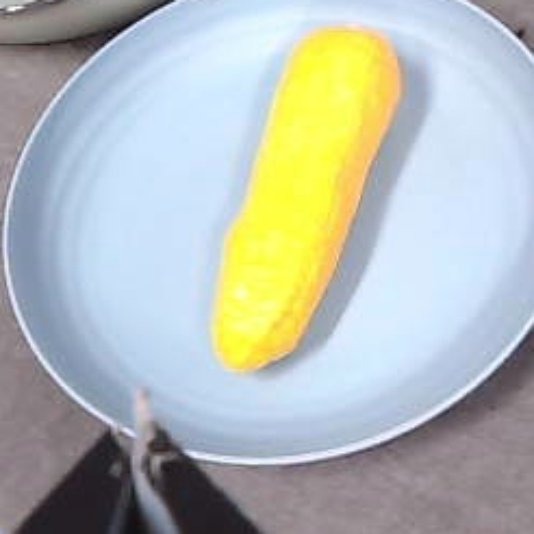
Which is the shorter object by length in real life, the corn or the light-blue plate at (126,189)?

The corn

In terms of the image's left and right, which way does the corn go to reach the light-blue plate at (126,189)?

Left

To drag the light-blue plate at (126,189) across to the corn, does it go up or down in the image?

Up

